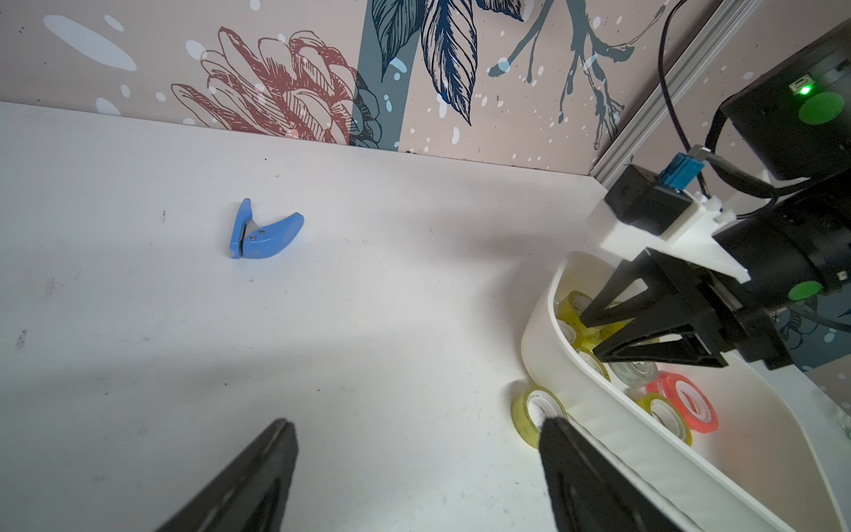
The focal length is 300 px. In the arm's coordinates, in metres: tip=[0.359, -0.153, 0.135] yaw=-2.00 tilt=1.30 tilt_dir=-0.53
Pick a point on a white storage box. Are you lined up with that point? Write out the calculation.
White storage box: at (707, 477)
Going straight down, the gripper lands at: (350, 507)
Offset right in the picture ≈ 0.233 m
Offset up in the picture ≈ 0.017 m
Picture right, in the arm's axes = (cos(yaw), sin(yaw)) = (cos(-2.00), sin(-2.00)) = (-0.416, -0.909)
Picture up, in the arm's axes = (-sin(yaw), cos(yaw)) = (0.909, -0.416)
Move = offset right × picture right + offset up × picture up = 0.233 × (-0.416, -0.909) + 0.017 × (0.909, -0.416) = (-0.081, -0.219) m
Goal = tip + move = (0.359, -0.153) + (-0.081, -0.219) = (0.278, -0.372) m
Distance to move = √((-0.081)² + (-0.219)²) = 0.233 m
Lined up (within 0.02 m)? 0.233 ≥ 0.02, so no
